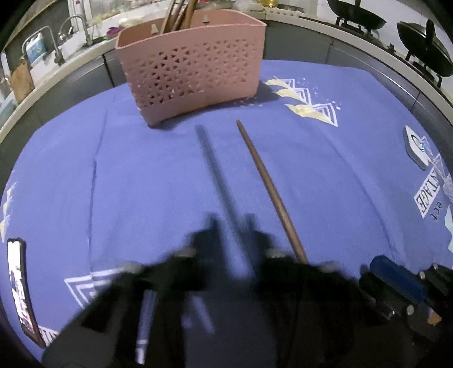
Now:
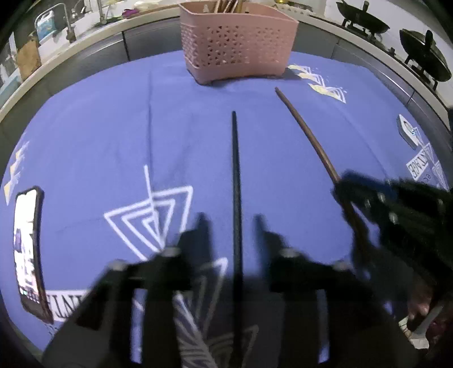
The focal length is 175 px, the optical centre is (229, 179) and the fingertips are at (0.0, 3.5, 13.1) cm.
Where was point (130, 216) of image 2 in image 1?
[81, 287]
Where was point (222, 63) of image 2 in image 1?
[168, 98]
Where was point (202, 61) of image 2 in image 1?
[142, 102]
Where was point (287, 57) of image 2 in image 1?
[257, 73]
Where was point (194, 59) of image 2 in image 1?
[134, 99]
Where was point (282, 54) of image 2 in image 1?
[249, 70]
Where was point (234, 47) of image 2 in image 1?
[181, 74]
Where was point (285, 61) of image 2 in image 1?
[255, 79]
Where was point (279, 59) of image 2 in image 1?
[245, 77]
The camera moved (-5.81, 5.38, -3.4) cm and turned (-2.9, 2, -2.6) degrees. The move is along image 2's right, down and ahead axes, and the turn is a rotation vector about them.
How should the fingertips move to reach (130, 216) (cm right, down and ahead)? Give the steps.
In image 1: (81, 287)
Lens distortion: too large to triangulate
Depth by eye ≈ 12.1 cm
Right of the camera ≈ -7.9 cm
Down from the camera ≈ 3.0 cm
From the fingertips = (right, down, depth) − fingertips = (-7.9, 3.0, 12.1) − (0.0, 3.5, 13.1) = (-7.9, -0.5, -1.0) cm
Is that point where the fingertips would close? no
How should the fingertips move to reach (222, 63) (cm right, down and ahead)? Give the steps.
In image 1: (168, 98)
Lens distortion: too large to triangulate
Depth by eye ≈ 19.3 cm
Right of the camera ≈ -0.9 cm
Down from the camera ≈ -15.1 cm
From the fingertips = (right, down, depth) − fingertips = (-0.9, -15.1, 19.3) − (0.0, 3.5, 13.1) = (-0.9, -18.6, 6.2) cm
Is that point where the fingertips would close? no
